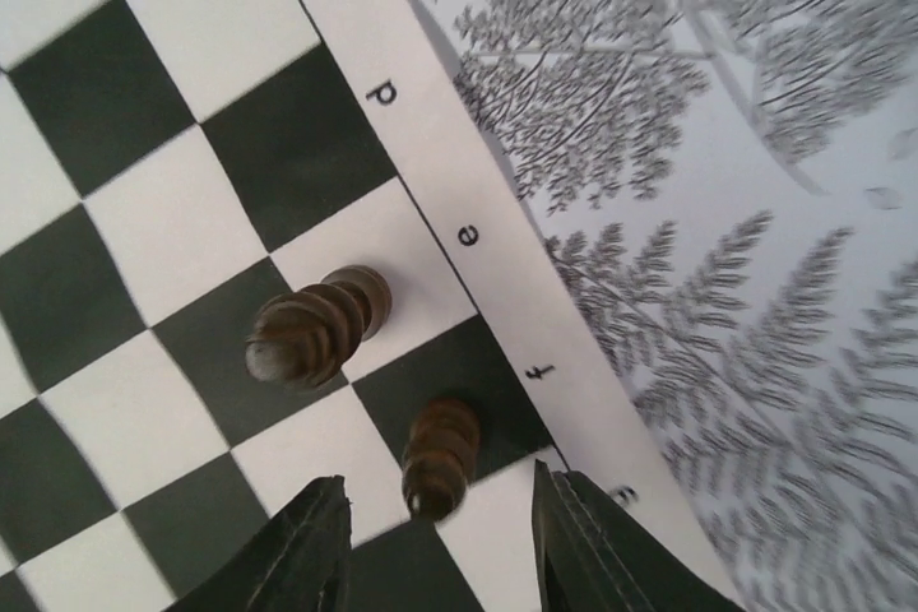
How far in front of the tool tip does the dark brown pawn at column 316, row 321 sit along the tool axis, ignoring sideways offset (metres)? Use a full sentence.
Depth-wise, along the approach, the dark brown pawn at column 316, row 321 lies in front of the fingers by 0.006 m.
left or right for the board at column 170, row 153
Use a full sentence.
For alignment with the board at column 170, row 153, the direction of travel is left.
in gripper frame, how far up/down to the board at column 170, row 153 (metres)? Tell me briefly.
You'd move 0.049 m up.
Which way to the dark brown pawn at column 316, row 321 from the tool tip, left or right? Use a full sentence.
Relative to the end effector, the dark brown pawn at column 316, row 321 falls on the left.
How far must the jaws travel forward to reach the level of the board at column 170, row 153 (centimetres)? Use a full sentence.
The fingertips would draw even with the board at column 170, row 153 after a forward move of 6.4 cm.
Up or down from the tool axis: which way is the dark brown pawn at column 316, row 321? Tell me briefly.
Move up.
